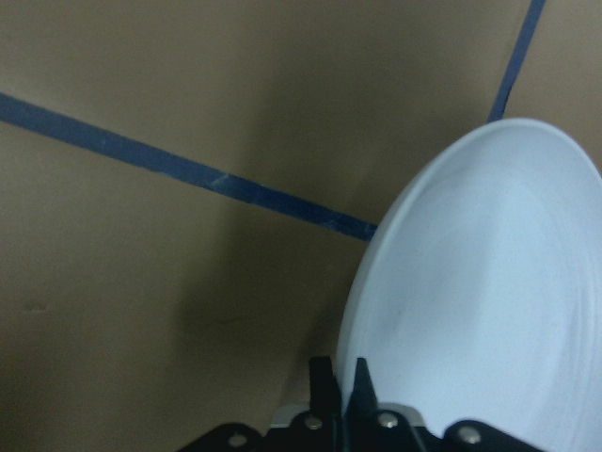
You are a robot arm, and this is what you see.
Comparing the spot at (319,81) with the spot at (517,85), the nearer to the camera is the spot at (319,81).
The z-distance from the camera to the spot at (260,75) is 192mm.
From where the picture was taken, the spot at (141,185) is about 181mm away.
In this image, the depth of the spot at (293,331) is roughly 219mm.
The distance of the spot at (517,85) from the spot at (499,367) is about 157mm.
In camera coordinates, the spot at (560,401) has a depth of 232mm.
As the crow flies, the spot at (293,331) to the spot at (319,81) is 122mm.
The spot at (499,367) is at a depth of 211mm.
